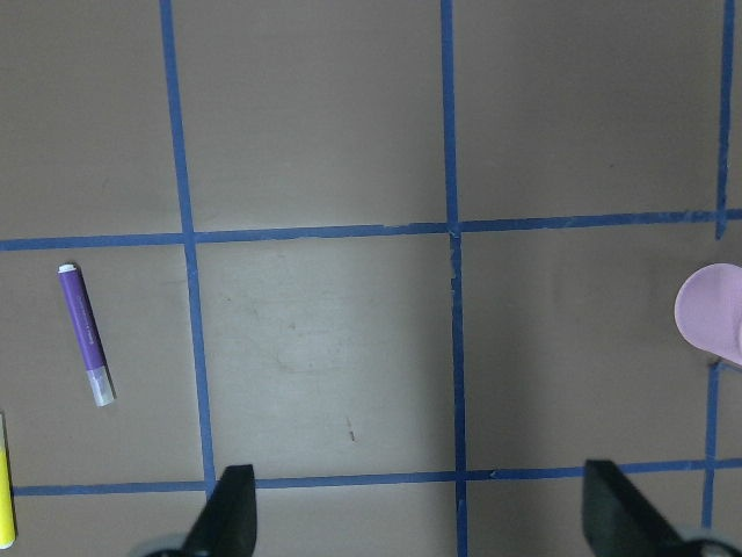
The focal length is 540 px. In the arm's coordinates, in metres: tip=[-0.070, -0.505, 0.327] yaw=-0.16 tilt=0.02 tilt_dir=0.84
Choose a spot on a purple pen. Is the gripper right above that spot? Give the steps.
Purple pen: at (71, 277)
Where the gripper would land: (386, 307)
Error right in the picture ≈ -0.284 m
Error up in the picture ≈ 0.034 m
Picture right, in the arm's axes = (cos(yaw), sin(yaw)) = (cos(-0.16), sin(-0.16)) = (0.987, -0.159)
Picture up, in the arm's axes = (-sin(yaw), cos(yaw)) = (0.159, 0.987)
Move = error right * picture right + error up * picture up = -0.284 * (0.987, -0.159) + 0.034 * (0.159, 0.987) = (-0.275, 0.079) m
New position = tip + move = (-0.070, -0.505) + (-0.275, 0.079) = (-0.345, -0.426) m
Length of the move = sqrt((-0.275)^2 + 0.079^2) = 0.286 m
Lined up (within 0.02 m)? 0.286 >= 0.02, so no
